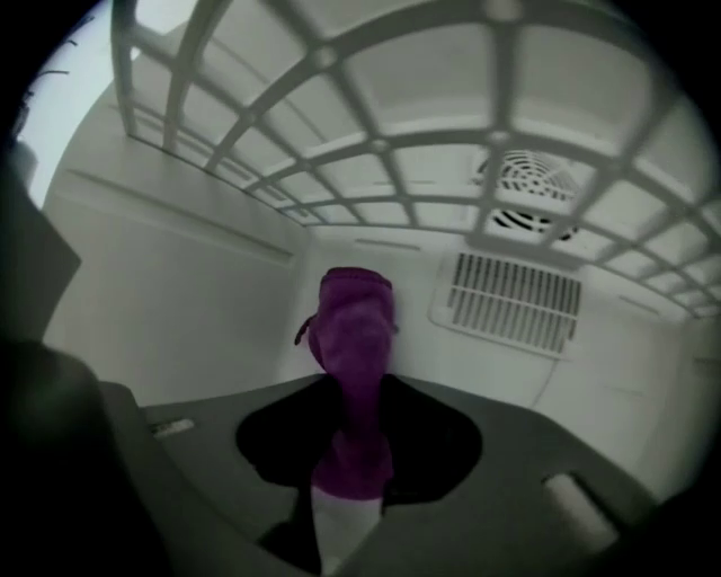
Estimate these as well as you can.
Input: Give me the range from the camera to the purple cloth at (352, 321). Answer in centimeters.
Output: 10.0 cm
Input: Say the depth of the point at (303, 206). Answer in centimeters.
Output: 10.8 cm
Input: the camera and the point at (427, 246) less than 21 cm apart? (yes/no)
Output: yes
Input: what is distance of the point at (390, 362) to the camera
Answer in centimeters.
Output: 11.3 cm
Input: Tell me the distance between the purple cloth at (352, 321) and the point at (390, 362). Answer in centimeters.
Output: 4.3 cm
